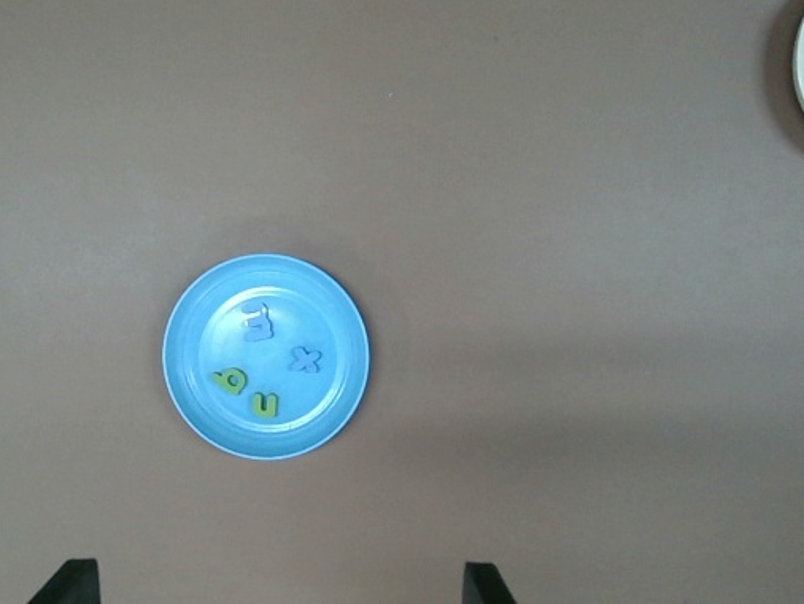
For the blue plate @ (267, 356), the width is 7.8 inches.
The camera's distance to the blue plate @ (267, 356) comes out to 24.2 inches.
